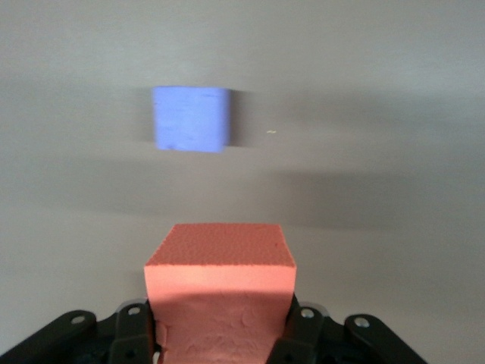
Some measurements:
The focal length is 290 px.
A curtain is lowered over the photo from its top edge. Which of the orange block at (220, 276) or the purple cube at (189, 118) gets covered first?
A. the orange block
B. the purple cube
B
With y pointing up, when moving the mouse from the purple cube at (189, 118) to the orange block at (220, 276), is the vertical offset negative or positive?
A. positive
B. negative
B
